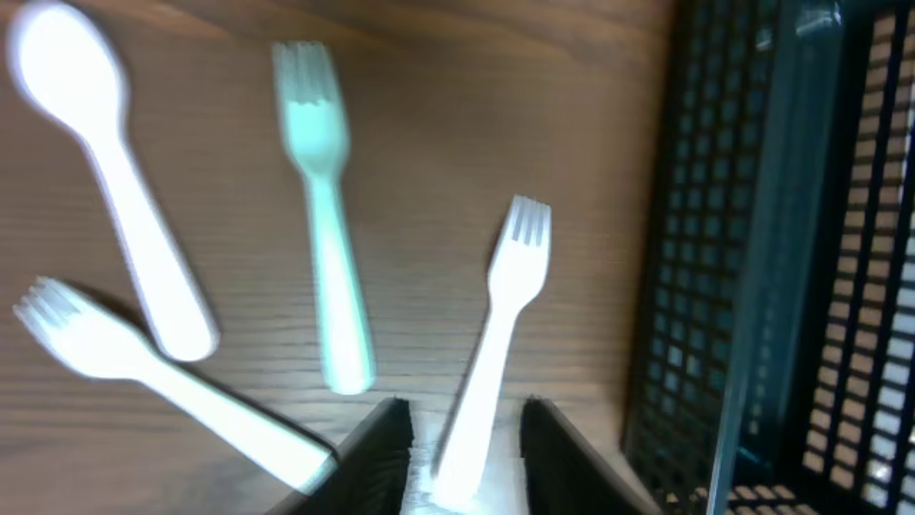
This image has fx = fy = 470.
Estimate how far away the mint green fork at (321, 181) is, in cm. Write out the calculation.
Physical size: about 16.6 cm
Endpoints: (302, 42), (352, 394)
Size in the image = sqrt((352 - 302)^2 + (394 - 42)^2) = 356 px
Distance from the camera = focal length * physical size / size in the image = 470 * 16.6 / 356 = 21.9 cm
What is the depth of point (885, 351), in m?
0.229
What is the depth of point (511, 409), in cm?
24.6
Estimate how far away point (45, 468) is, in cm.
20.7
